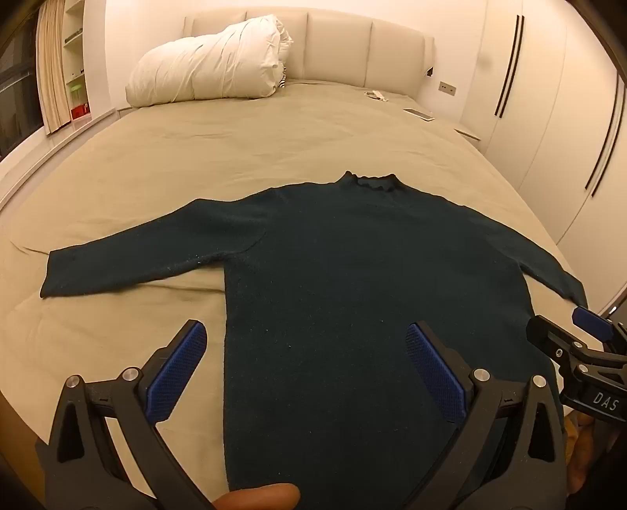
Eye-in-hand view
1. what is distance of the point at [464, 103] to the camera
148 cm.
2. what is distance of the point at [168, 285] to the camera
28 cm.
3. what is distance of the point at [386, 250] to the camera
35 cm.
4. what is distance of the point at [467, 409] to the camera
6 cm.
